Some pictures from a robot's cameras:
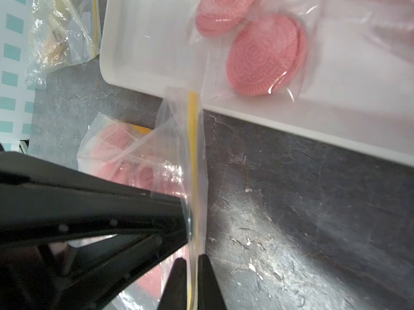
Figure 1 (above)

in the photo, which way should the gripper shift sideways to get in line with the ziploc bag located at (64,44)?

left

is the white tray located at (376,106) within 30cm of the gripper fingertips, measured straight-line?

yes

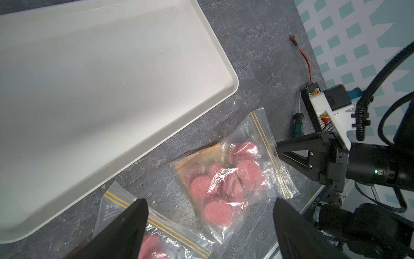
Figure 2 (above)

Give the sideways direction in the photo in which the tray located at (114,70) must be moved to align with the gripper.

right

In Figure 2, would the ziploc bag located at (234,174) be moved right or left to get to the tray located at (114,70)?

left

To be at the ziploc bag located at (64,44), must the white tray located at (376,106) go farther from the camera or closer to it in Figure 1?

farther

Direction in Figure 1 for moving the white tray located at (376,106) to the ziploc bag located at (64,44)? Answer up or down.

up

